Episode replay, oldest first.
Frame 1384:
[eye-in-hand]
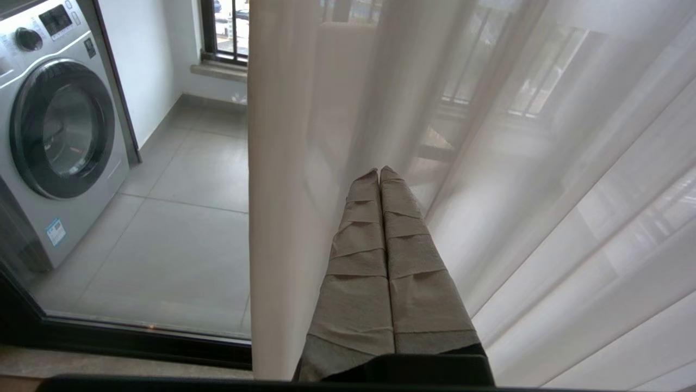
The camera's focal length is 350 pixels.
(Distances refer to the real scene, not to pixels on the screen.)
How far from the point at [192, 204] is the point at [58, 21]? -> 81cm
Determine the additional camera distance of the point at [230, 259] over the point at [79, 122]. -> 26cm
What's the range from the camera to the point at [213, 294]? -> 135cm
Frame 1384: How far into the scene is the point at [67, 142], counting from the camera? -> 117cm
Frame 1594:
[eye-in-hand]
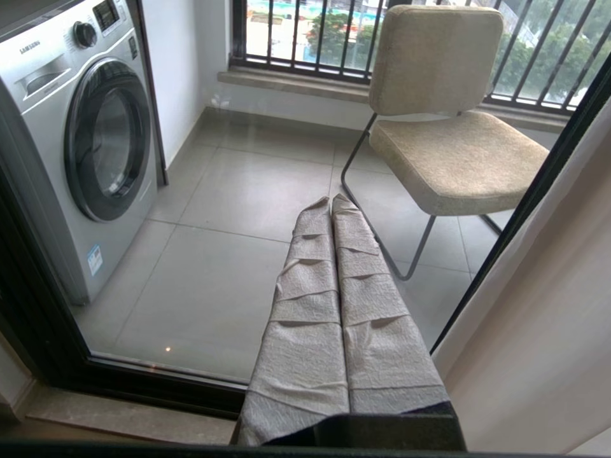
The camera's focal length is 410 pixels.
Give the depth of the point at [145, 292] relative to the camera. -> 136cm
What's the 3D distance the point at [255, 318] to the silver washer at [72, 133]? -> 75cm
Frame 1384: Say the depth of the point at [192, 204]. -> 160cm
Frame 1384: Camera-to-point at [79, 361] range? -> 108cm
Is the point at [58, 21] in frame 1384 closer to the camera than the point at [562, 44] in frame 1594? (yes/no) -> yes
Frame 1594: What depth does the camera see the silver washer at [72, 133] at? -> 98cm
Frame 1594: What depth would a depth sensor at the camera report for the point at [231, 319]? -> 132cm
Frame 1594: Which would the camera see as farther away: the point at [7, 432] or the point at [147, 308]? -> the point at [147, 308]
